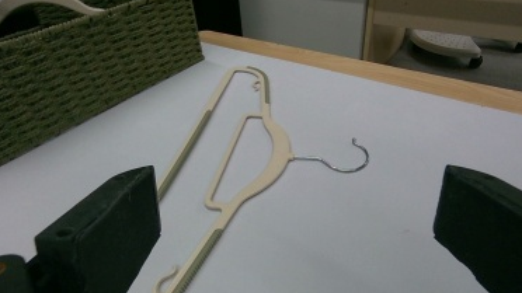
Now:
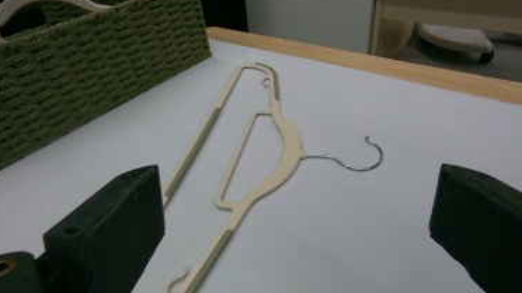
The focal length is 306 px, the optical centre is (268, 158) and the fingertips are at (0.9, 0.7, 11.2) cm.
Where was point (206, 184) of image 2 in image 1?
[197, 185]
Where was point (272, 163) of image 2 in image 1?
[262, 164]
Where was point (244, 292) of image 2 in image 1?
[232, 289]
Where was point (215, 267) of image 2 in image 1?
[204, 265]
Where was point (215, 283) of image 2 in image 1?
[204, 281]
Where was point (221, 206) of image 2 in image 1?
[210, 206]
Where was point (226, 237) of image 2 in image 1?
[215, 236]
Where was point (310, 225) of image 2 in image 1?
[298, 224]
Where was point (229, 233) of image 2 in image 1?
[218, 232]
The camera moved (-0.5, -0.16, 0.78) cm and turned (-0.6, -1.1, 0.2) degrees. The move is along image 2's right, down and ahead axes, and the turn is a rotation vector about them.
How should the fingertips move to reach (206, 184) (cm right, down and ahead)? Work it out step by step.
Match in image 1: (197, 185)
Lens distortion: small
Corrected for the turn = (197, 185) rotated by (0.6, 1.1, -0.2) degrees = (203, 182)
Disparity in x = 203 - 206 = -3 px, too small to triangulate
Estimated depth: about 30.0 cm
Right of the camera = (x - centre x) * depth / focal length = (206 - 268) * 30.0 / 306 = -6.1 cm
Down from the camera = (y - centre y) * depth / focal length = (184 - 158) * 30.0 / 306 = 2.5 cm
Offset = (right, down, depth) - fingertips = (-6.1, 2.5, 30.0) - (0.9, 0.7, 11.2) = (-7.0, 1.8, 18.8) cm
Between the fingers? no
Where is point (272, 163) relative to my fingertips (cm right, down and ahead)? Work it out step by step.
Match in image 1: (262, 164)
Lens distortion: small
Corrected for the turn = (262, 164) rotated by (0.6, 1.1, -0.2) degrees = (268, 161)
Disparity in x = 268 - 272 = -4 px, too small to triangulate
Estimated depth: about 31.3 cm
Right of the camera = (x - centre x) * depth / focal length = (272 - 268) * 31.3 / 306 = 0.4 cm
Down from the camera = (y - centre y) * depth / focal length = (163 - 158) * 31.3 / 306 = 0.5 cm
Offset = (right, down, depth) - fingertips = (0.4, 0.5, 31.3) - (0.9, 0.7, 11.2) = (-0.5, -0.2, 20.1) cm
Between the fingers? no
